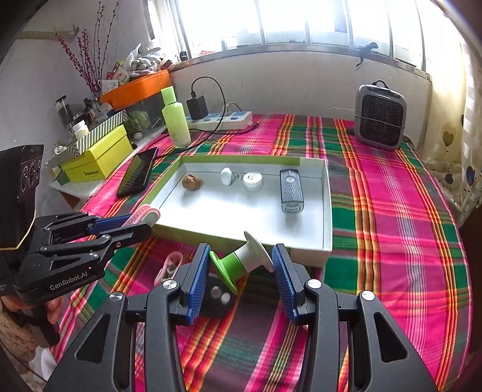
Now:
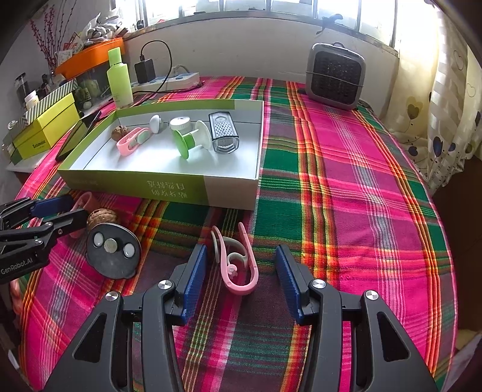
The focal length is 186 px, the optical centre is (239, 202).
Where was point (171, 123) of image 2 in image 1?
[244, 179]
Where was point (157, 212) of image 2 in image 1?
hidden
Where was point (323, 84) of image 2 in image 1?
[371, 128]
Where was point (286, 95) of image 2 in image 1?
[337, 138]
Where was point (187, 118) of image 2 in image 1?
[259, 176]
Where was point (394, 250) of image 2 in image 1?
[423, 293]
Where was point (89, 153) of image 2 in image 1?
[160, 198]
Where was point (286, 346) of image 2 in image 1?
[339, 365]
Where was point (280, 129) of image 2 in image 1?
[338, 184]
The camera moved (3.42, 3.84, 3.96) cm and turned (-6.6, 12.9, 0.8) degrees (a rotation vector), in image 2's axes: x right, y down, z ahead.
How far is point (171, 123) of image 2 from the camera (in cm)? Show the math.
Match in image 1: (244, 179)
Lens distortion: too large to triangulate
Depth ≈ 20.8 cm
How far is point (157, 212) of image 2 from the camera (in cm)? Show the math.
Match in image 1: hidden, so can't triangulate
Depth ≈ 14.8 cm
